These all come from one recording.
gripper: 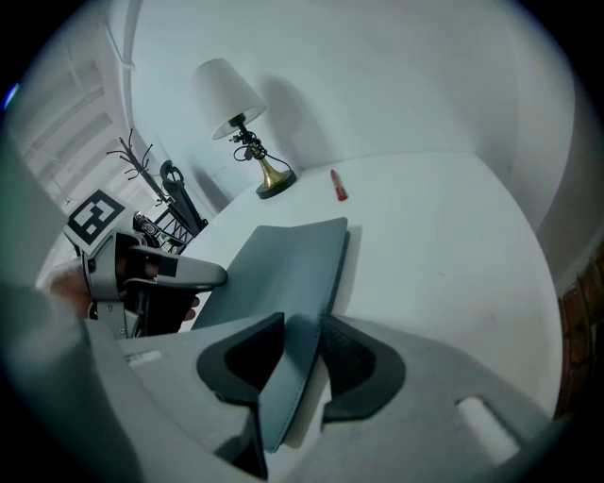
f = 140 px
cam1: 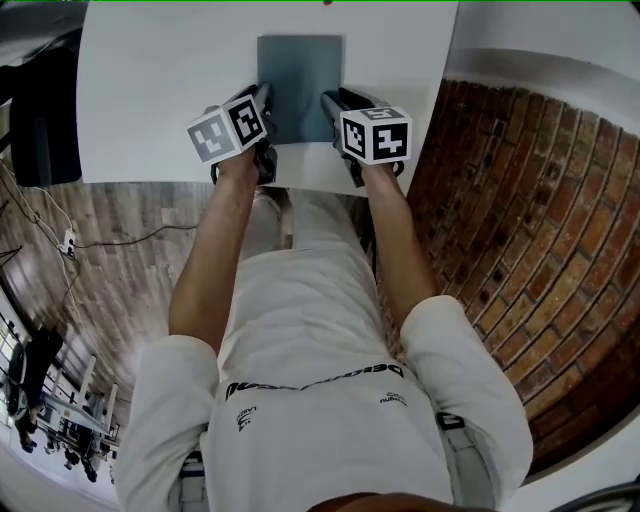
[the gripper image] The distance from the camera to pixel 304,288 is 13 cm.
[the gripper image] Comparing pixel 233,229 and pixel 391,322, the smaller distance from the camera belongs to pixel 391,322.
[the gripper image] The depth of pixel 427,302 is 9 cm.
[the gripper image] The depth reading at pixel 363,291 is 12 cm.
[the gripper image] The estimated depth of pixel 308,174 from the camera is 39 cm.
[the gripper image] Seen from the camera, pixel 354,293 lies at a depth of 12 cm.
